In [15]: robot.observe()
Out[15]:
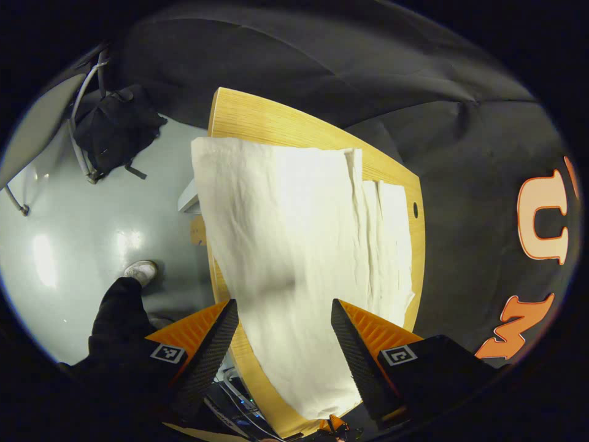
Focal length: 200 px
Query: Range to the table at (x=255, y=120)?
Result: about 17.2 centimeters
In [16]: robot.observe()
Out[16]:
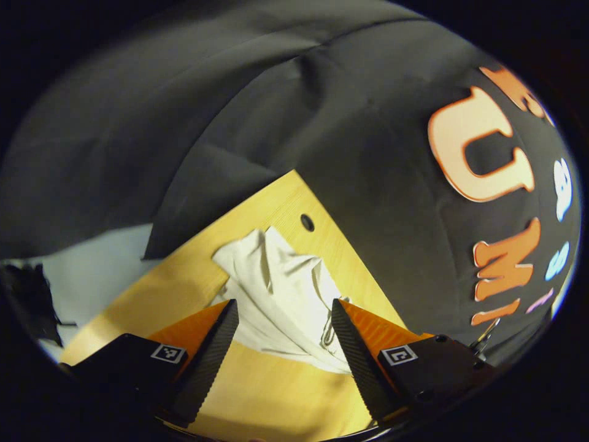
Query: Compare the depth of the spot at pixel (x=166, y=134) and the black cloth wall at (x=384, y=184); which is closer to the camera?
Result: the spot at pixel (x=166, y=134)
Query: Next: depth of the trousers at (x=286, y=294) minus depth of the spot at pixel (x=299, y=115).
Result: about -11.1 centimeters
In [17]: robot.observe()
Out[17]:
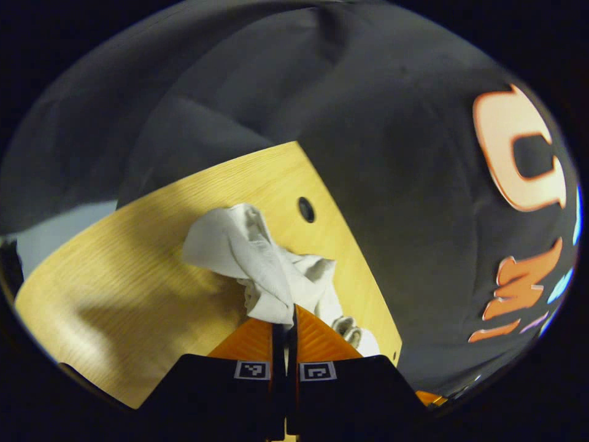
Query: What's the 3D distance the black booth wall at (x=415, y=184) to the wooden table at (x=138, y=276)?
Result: about 50.3 centimeters
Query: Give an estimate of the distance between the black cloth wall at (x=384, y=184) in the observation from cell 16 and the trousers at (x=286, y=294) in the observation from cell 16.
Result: about 43.4 centimeters
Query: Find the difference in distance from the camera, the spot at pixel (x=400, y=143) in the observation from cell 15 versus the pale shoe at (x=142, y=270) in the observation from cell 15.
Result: about 12.7 centimeters
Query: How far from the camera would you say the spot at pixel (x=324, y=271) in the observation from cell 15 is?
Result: about 21.1 centimeters
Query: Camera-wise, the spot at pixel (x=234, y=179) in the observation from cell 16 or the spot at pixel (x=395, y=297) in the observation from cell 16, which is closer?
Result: the spot at pixel (x=234, y=179) in the observation from cell 16
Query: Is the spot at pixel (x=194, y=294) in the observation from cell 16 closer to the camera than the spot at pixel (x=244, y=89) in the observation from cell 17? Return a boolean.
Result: true
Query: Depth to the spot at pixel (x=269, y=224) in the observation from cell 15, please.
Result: about 17.2 centimeters
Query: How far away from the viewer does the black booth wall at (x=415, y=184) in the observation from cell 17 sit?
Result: about 37.9 centimeters
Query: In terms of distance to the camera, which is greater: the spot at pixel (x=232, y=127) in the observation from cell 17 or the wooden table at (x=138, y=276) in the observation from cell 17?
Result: the spot at pixel (x=232, y=127) in the observation from cell 17
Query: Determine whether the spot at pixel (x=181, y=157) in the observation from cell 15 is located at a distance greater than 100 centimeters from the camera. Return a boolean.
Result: false
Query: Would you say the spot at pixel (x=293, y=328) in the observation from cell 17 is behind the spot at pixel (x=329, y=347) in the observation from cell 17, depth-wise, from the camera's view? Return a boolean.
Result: true
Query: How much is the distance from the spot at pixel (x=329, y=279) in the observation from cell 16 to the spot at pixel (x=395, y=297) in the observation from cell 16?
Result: about 52.3 centimeters
